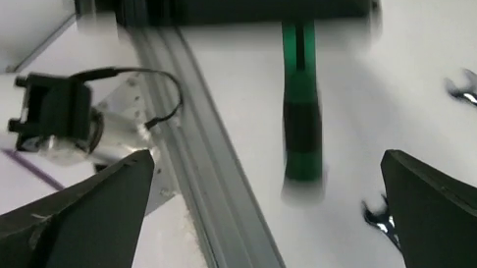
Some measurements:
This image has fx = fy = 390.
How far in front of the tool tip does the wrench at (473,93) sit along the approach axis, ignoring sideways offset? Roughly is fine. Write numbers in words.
Fifteen centimetres.
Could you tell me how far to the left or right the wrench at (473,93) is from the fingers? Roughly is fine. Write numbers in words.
Right: nineteen centimetres.
